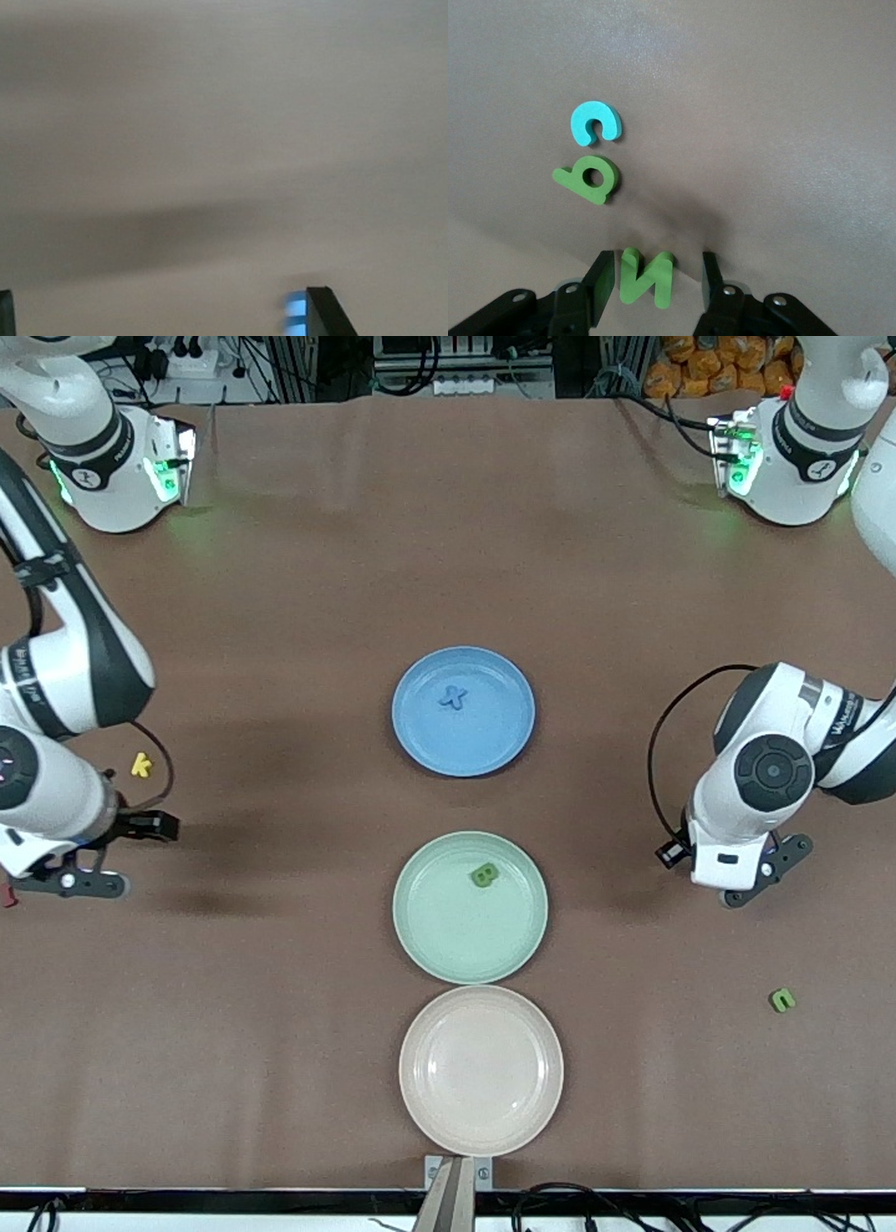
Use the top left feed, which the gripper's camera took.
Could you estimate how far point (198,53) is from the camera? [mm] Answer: Around 210 millimeters.
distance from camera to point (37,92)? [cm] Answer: Around 20.5 centimeters.
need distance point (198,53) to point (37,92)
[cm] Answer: Around 7.1 centimeters.
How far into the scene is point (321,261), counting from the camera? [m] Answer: Around 0.255 meters.
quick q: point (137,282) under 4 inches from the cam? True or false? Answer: False.
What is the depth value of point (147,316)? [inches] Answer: Around 9.8 inches.
